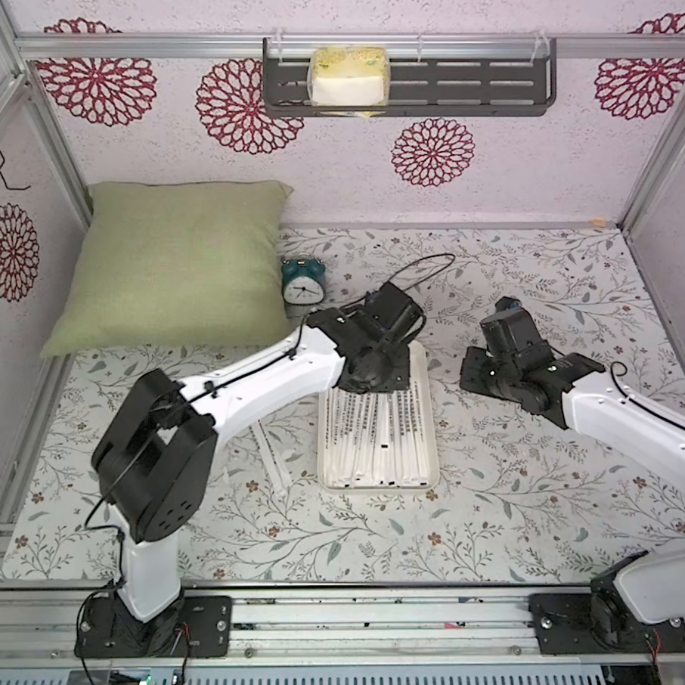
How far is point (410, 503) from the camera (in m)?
0.863
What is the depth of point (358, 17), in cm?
93.2
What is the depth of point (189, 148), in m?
1.132
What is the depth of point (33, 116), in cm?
102.8
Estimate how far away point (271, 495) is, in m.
0.872
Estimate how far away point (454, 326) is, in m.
1.077
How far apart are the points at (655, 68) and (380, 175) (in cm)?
53.8
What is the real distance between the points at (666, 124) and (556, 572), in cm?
84.3
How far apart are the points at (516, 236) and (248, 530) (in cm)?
80.6
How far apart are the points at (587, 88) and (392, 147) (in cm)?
37.6
